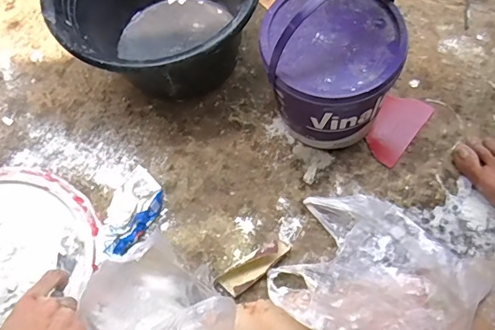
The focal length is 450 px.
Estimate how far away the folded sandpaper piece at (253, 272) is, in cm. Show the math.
Edges: (222, 291), (284, 242)
True span ≈ 10.7 cm
Apparent span = √((284 - 222)² + (291 - 242)²) = 79 px
Depth = focal length × true span / apparent span = 450 × 10.7 / 79 = 60.9 cm
